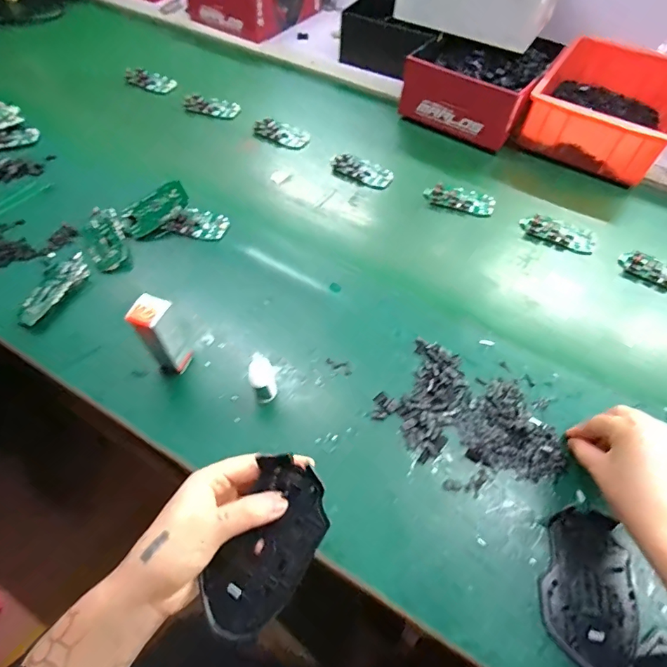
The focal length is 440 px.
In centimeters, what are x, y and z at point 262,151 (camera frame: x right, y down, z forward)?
(-11.3, -29.3, 70.1)

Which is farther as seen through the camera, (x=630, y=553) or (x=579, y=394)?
(x=579, y=394)

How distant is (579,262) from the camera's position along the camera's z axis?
0.589 meters

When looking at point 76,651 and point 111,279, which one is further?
point 111,279

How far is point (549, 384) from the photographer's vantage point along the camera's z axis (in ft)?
1.509

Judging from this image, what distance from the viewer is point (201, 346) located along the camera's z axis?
1.563ft

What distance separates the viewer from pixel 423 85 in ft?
2.269

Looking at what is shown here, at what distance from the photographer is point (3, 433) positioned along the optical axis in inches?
46.92

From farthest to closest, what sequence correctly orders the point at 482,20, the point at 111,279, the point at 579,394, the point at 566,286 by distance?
the point at 482,20 → the point at 566,286 → the point at 111,279 → the point at 579,394

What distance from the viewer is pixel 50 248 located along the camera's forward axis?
1.799 ft

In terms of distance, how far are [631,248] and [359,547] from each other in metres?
0.528

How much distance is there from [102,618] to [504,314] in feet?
1.557

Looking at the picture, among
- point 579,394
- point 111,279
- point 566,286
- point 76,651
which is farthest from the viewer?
point 566,286

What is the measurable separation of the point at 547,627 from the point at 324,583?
0.685 ft

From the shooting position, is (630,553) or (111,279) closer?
(630,553)

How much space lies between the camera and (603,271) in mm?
588

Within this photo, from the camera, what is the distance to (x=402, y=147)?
78.5cm

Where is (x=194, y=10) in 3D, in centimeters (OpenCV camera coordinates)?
(-29.7, -69.1, 93.6)

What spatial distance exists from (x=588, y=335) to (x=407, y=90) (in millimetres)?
475

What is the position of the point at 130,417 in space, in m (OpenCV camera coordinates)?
(-0.206, 0.085, 0.444)

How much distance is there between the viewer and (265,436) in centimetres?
43.5

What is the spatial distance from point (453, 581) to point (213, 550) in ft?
0.663

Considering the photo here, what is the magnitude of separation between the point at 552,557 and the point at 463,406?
0.148 m
